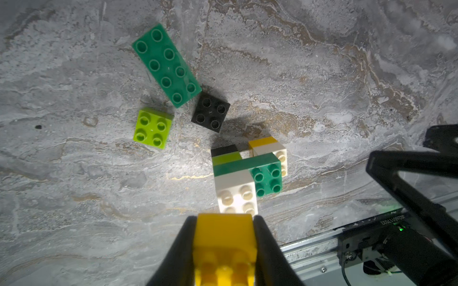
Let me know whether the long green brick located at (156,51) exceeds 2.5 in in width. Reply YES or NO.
NO

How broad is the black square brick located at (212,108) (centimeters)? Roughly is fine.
about 3 cm

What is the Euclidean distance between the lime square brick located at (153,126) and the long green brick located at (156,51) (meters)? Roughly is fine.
about 0.07 m

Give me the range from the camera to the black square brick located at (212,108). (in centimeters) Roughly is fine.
about 17 cm

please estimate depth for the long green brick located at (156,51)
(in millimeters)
about 144 mm

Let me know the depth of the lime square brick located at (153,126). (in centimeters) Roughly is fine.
about 16 cm

